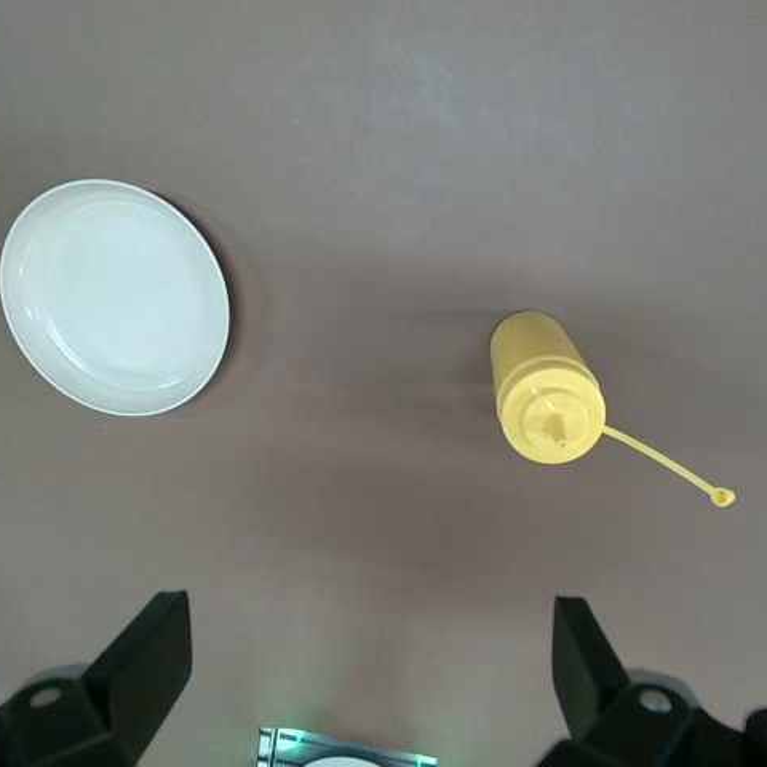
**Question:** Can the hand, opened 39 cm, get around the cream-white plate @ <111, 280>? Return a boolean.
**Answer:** true

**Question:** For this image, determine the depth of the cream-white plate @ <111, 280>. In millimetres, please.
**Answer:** 530

